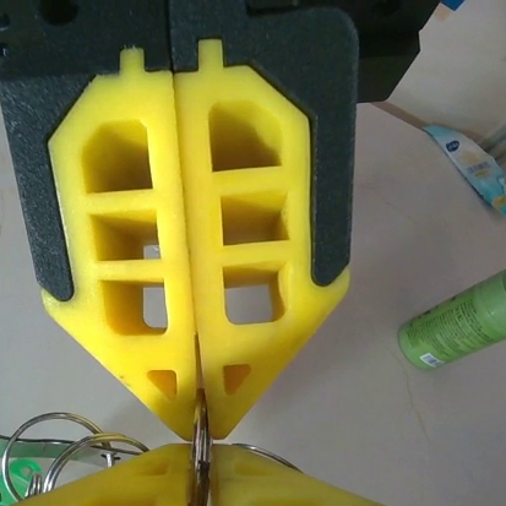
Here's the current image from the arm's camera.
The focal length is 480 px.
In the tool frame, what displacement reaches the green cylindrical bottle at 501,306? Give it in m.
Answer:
The fingertips will meet the green cylindrical bottle at 501,306 after a gripper-frame move of 0.229 m to the right, 0.100 m down and 0.255 m forward.
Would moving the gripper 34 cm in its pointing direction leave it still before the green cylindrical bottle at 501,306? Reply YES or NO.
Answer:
NO
